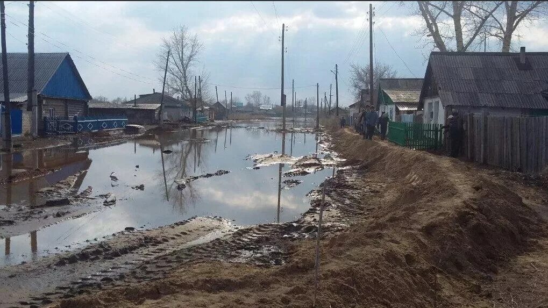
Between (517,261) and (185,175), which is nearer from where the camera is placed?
(517,261)

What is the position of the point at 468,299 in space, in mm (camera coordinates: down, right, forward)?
(1629, 2175, 5055)

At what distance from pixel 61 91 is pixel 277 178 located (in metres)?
26.6

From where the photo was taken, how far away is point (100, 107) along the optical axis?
51.5m

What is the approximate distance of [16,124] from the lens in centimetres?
2575

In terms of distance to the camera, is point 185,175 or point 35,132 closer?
point 185,175

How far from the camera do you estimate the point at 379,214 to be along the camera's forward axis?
8.97m

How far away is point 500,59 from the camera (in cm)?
2138

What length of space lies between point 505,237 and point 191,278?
4756 mm

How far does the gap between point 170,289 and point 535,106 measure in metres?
18.9

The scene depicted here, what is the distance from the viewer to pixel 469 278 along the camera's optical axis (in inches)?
221

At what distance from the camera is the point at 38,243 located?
730 cm

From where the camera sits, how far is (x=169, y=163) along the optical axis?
18406 mm

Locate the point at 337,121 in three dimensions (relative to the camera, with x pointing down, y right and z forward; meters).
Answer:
(-4.17, 8.28, 58.50)

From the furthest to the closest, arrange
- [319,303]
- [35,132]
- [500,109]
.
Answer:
[35,132], [500,109], [319,303]

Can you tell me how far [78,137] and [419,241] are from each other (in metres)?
28.3

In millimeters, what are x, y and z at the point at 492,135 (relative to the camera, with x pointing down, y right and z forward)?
(-572, 6833, 14156)

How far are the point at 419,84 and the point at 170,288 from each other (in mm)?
35710

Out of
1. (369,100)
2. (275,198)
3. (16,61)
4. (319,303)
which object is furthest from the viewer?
(369,100)

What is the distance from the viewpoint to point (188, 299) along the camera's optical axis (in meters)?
4.41

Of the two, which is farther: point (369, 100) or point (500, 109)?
point (369, 100)

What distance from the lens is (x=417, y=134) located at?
62.0ft

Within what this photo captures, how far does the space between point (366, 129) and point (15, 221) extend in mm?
17708
